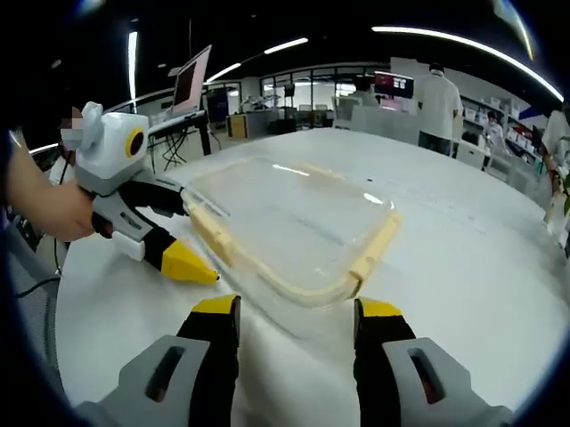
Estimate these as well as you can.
**Roughly how far is pixel <359, 64> from the laptop at <191, 84> in the actual scene (meters)? Number only.**
5.57

**How far is pixel <346, 81> to pixel <375, 137> (meters)? Number only.**
5.06

**How far away does pixel <148, 101> sit from the point where this was shot (meters)? Number only.**
3.90

**Please report the distance between the lens and pixel <178, 90>. Use meters. Number only.**
0.56

**Of pixel <375, 137> and the laptop at <191, 84>, which sits deeper in the scene?**
pixel <375, 137>

**Measure the straight-line distance from pixel <252, 218> to pixel <178, 90>. Use meters. Number only.**
0.77

**Which is more close to camera, pixel <252, 218> or pixel <359, 64>?**
pixel <252, 218>

**Range to pixel <346, 81> (meters)? Number only.**
4.21

